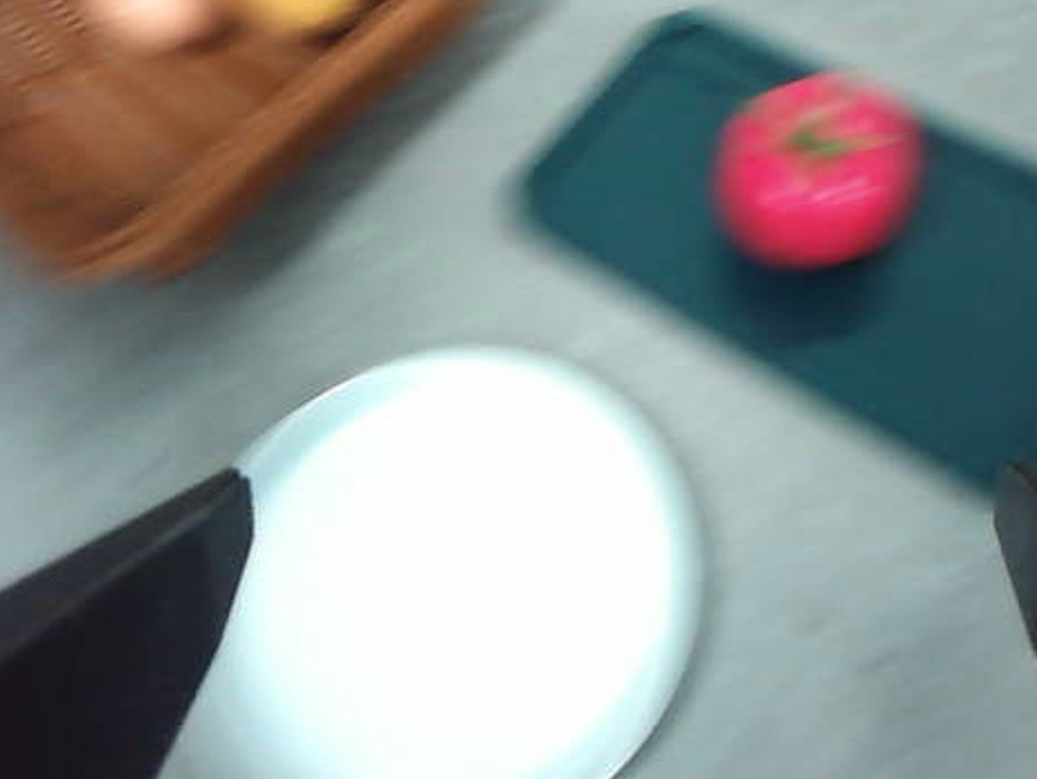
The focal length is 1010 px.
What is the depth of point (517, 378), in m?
0.42
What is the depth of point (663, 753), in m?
0.36
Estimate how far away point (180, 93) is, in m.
0.53
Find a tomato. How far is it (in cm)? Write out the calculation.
Pixel: (820, 169)
Edges: (818, 75), (818, 268)
Size in pixels = 268 − 75 = 193 px
True size ≈ 8.2 cm
Depth = focal length × true size / size in pixels = 1010 × 8.2 / 193 = 42.9 cm
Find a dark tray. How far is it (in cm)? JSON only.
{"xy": [988, 328], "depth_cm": 43.2}
